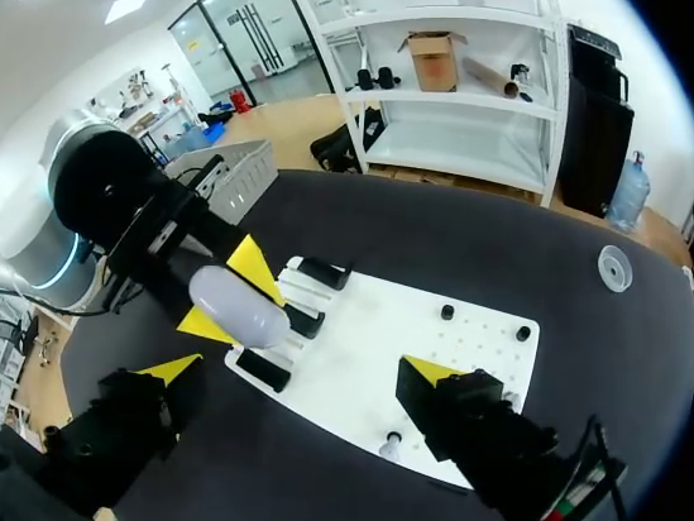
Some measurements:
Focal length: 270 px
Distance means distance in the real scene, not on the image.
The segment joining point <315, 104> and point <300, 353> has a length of 3.32 m.
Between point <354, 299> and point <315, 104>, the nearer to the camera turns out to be point <354, 299>.
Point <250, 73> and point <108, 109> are 2.30 m apart.
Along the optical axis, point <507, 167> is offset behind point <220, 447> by 1.02 m.
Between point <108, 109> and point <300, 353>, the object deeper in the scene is point <108, 109>.
